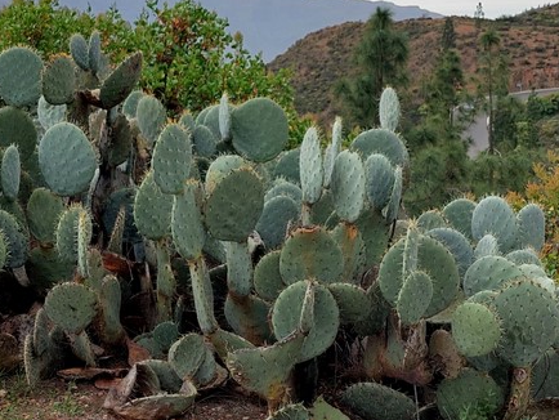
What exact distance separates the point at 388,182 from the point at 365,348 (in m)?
0.87

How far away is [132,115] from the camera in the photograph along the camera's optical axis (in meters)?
5.49

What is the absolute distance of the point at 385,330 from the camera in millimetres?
4236

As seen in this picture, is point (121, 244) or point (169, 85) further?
point (169, 85)

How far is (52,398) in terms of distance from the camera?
4.31m

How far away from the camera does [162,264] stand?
4505mm

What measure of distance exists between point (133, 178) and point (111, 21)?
3037 mm

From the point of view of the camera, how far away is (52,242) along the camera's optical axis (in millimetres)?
4717

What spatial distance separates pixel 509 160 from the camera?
52.0 ft

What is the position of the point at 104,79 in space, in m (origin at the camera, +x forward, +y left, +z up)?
(5.22, 1.08, 0.81)

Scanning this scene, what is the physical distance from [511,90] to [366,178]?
49.7 m

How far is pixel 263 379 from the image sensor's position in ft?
12.9

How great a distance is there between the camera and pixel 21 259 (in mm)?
4760

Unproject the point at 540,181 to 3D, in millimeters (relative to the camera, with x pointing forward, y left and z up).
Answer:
(13578, -4007, 468)

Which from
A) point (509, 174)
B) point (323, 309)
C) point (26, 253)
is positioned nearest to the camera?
point (323, 309)

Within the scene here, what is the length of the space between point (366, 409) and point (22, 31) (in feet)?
16.5

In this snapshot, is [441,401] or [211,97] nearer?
[441,401]

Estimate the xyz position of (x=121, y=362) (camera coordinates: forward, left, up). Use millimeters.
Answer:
(4600, 841, -805)

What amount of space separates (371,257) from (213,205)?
3.46 feet

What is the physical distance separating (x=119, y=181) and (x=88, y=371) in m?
1.35

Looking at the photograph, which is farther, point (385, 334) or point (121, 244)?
point (121, 244)

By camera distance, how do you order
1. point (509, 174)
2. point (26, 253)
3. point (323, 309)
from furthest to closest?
point (509, 174) > point (26, 253) > point (323, 309)

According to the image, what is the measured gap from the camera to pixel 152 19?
798 cm
